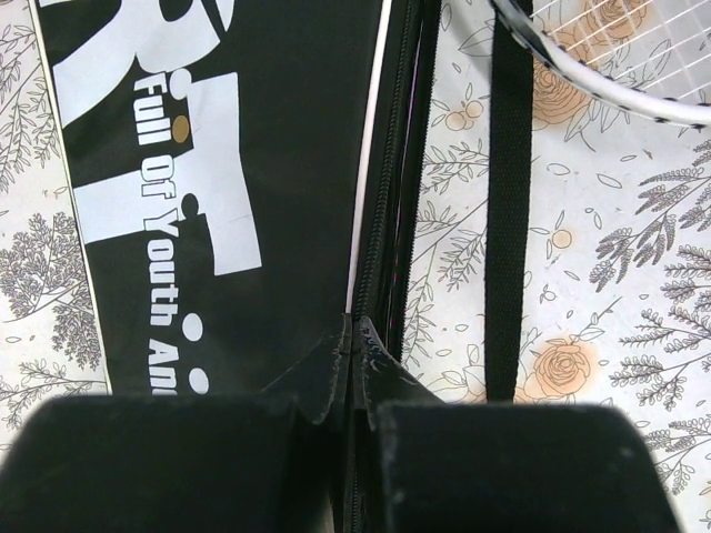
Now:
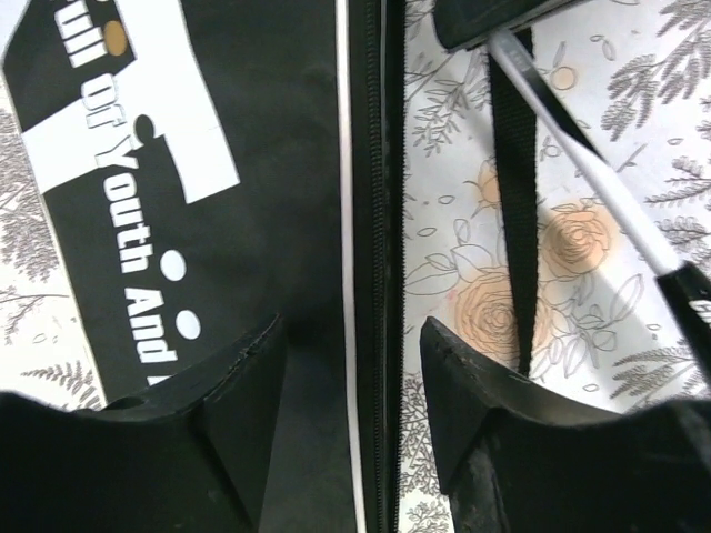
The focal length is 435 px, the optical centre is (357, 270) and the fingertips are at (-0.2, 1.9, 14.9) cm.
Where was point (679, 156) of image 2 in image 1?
[647, 308]
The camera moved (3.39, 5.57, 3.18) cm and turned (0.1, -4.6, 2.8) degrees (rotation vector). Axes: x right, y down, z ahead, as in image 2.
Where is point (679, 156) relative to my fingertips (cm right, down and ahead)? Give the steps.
Match in image 1: (647, 308)
Lens distortion: small
Corrected for the turn = (647, 308) rotated by (-0.1, 4.6, -2.8) degrees = (702, 295)
Shift in y = 295 − 156 = 139 px
Pixels from centre = 295 − 270 = 25 px
Depth = (focal length × move down − pixels from centre × move ahead) / shift = (435 × 5.57 − 25 × 3.18) / 139 = (2422.95 − 79.5) / 139 = 2343.45 / 139 = 16.9 cm
Right of the camera ≈ 12.7 cm
Down from the camera ≈ -4.5 cm
Offset = (right, down, depth) − fingertips = (12.7, -4.5, 16.9) − (-0.2, 1.9, 14.9) = (12.9, -6.4, 2.0) cm
Would closing now pinch that exact spot? no
